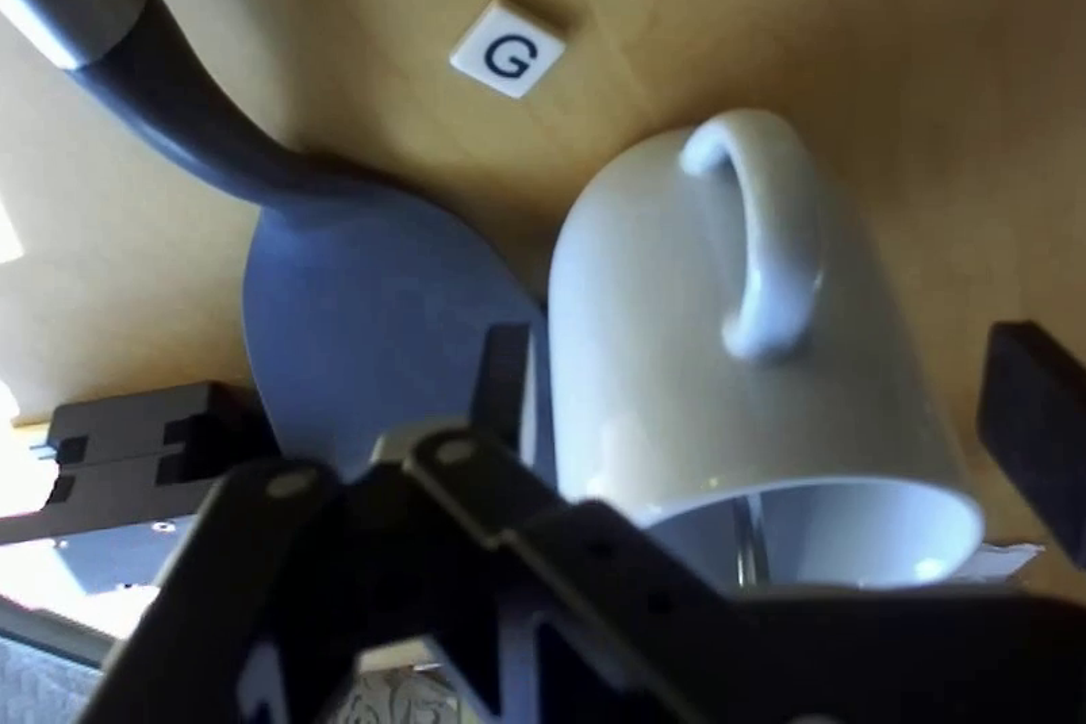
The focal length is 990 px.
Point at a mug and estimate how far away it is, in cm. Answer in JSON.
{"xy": [645, 345], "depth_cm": 19.0}
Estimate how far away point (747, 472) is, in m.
0.170
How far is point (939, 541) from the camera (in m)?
0.201
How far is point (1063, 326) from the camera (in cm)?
31.8
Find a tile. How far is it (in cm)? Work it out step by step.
Location: (509, 49)
Endpoints: (472, 27), (541, 76)
Size in the image = sqrt((541 - 472)^2 + (76 - 27)^2) = 85 px
Physical size ≈ 1.8 cm
Distance from the camera = focal length * physical size / size in the image = 990 * 1.8 / 85 = 21.0 cm
